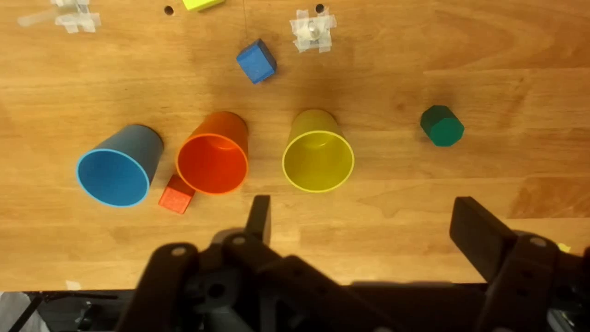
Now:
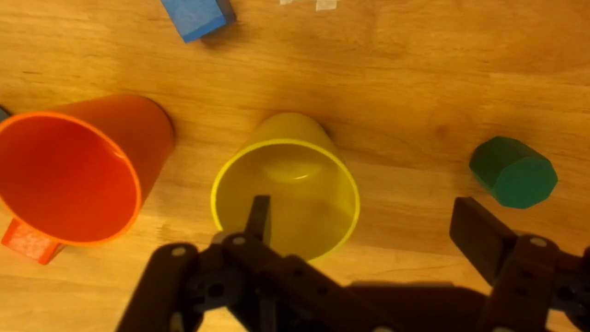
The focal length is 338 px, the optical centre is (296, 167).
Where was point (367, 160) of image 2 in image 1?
[359, 129]
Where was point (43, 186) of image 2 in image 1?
[195, 168]
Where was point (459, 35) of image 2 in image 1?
[401, 54]
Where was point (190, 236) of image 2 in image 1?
[260, 188]
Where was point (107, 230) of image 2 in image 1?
[230, 185]
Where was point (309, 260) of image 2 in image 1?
[333, 186]
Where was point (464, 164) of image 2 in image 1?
[417, 124]
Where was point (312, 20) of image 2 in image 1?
[317, 57]
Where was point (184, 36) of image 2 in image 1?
[253, 81]
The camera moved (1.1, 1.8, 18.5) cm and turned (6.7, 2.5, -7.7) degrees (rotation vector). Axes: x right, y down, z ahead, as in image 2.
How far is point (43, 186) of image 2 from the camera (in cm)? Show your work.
In image 1: (195, 168)
Lens distortion: small
Corrected for the turn = (195, 168) rotated by (-6.7, -2.5, 7.7) degrees = (176, 193)
Parallax in x = 176 - 43 = 133 px
Pixels from centre = 176 - 296 = -120 px
Depth = (focal length * move right - pixels from centre * move ahead) / parallax = (338 * 1.1 - (-120) * 18.5) / 133 = (371.8 - (-2220)) / 133 = 2591.8 / 133 = 19.5 cm
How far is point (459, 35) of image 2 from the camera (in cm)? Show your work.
In image 1: (401, 54)
Lens distortion: small
Corrected for the turn = (401, 54) rotated by (-6.7, -2.5, 7.7) degrees = (393, 111)
Parallax in y = 111 - 35 = 76 px
Pixels from centre = 111 - 167 = -56 px
Depth = (focal length * move down - pixels from centre * move ahead) / parallax = (338 * 1.8 - (-56) * 18.5) / 76 = (608.4 - (-1036)) / 76 = 1644.4 / 76 = 21.6 cm
